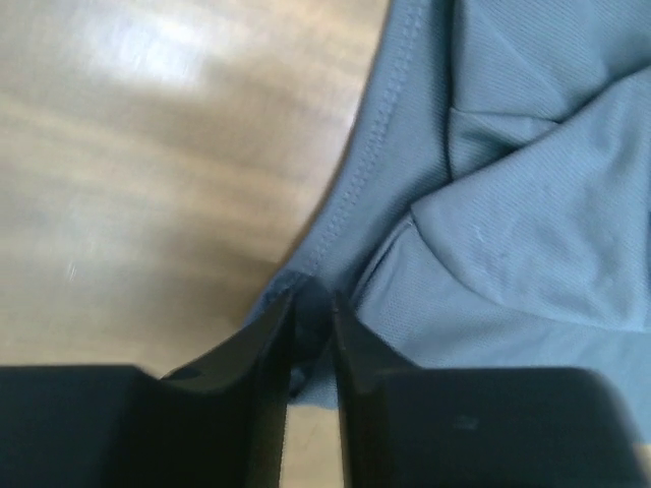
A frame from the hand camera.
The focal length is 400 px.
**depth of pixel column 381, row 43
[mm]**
approximately 133 mm

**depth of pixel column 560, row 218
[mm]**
approximately 157 mm

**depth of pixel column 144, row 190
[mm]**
approximately 130 mm

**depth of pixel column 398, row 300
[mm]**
approximately 157 mm

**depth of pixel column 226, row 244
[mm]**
approximately 142 mm

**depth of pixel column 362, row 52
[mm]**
approximately 132 mm

